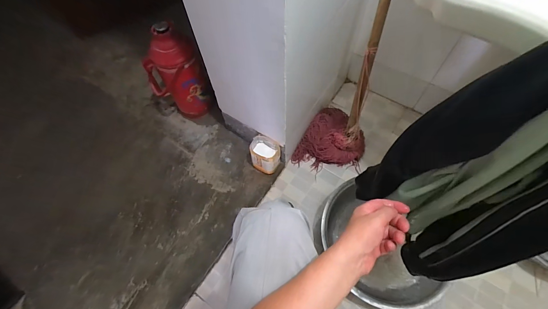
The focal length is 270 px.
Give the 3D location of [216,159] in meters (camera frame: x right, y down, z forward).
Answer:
(-0.228, 0.019, 1.052)

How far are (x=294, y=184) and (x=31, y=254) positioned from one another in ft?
2.97

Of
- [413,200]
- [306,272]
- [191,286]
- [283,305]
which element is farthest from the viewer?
[191,286]

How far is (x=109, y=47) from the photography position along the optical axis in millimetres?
1232

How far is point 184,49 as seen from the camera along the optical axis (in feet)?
2.87

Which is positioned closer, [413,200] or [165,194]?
[413,200]

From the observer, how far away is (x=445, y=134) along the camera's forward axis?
370 millimetres

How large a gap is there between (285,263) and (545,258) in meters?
0.99

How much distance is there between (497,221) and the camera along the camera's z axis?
41.0cm

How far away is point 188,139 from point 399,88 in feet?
2.92

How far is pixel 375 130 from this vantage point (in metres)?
1.14

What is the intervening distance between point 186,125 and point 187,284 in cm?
60.9

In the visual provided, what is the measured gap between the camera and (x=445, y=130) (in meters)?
0.37

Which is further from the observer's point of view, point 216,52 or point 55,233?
point 55,233

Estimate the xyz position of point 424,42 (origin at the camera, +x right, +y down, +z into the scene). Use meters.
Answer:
(0.535, -0.399, 0.954)

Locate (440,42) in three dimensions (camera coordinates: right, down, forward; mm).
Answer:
(571, -384, 918)

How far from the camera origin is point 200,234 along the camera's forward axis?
0.92 m

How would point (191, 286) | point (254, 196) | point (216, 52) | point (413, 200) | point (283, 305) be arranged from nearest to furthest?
point (283, 305) < point (413, 200) < point (216, 52) < point (191, 286) < point (254, 196)

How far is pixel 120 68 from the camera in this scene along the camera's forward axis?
120.8cm

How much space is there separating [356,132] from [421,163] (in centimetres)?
53.5

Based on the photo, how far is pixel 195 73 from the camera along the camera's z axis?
0.95m

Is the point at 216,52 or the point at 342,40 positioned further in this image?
the point at 342,40

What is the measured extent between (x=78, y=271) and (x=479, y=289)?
124.5 centimetres
